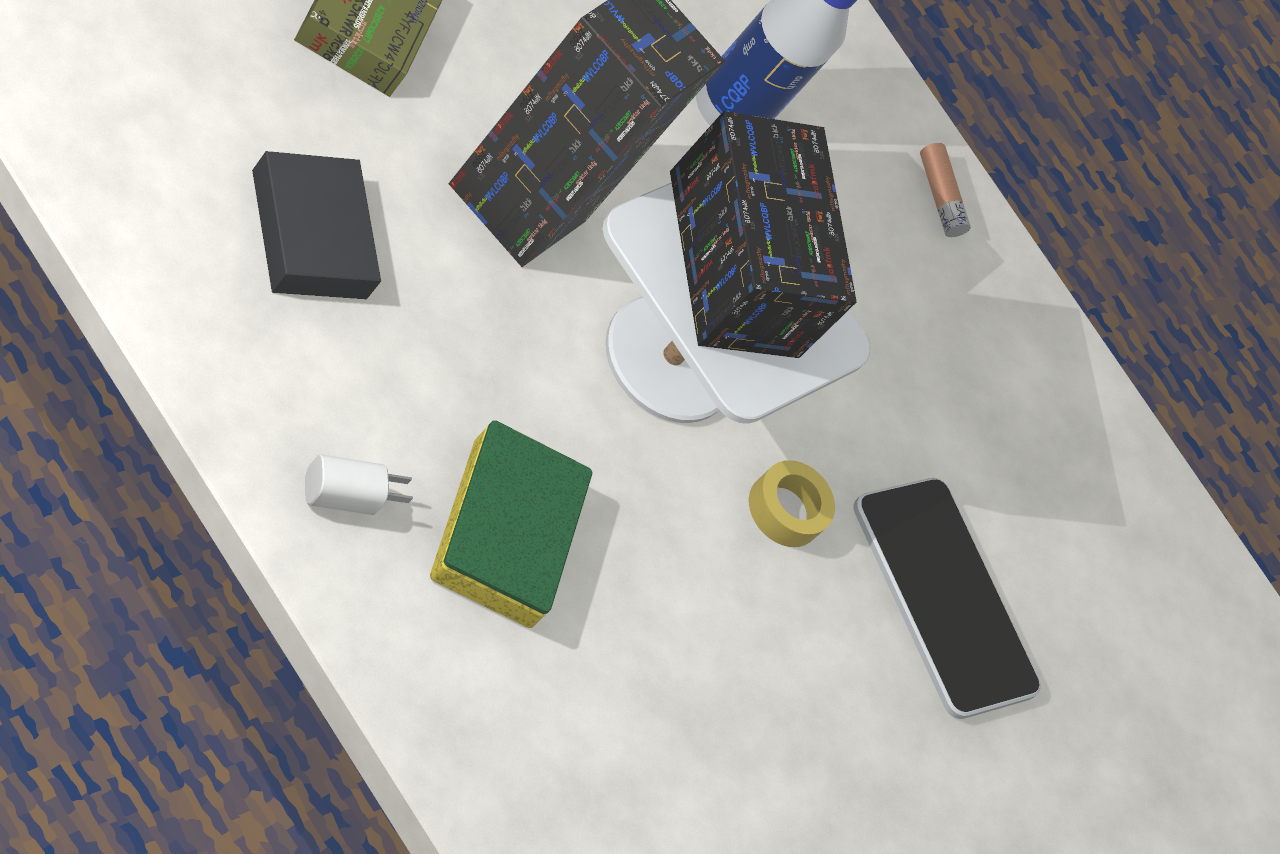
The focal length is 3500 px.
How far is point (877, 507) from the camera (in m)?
2.247
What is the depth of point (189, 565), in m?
2.841
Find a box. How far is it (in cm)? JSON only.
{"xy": [584, 122], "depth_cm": 211.3}
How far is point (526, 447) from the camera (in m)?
2.116
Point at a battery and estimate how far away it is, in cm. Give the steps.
Location: (945, 190)
Edges: (930, 144), (959, 235)
Apparent size = sqrt((959 - 930)^2 + (235 - 144)^2) = 96 px
Actual size ≈ 6.9 cm
Depth = focal length * actual size / apparent size = 3500 * 6.9 / 96 = 251.6 cm
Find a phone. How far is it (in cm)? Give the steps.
Location: (947, 597)
Edges: (896, 486), (998, 708)
Apparent size = sqrt((998 - 896)^2 + (708 - 486)^2) = 244 px
Actual size ≈ 15.9 cm
Depth = focal length * actual size / apparent size = 3500 * 15.9 / 244 = 228.1 cm
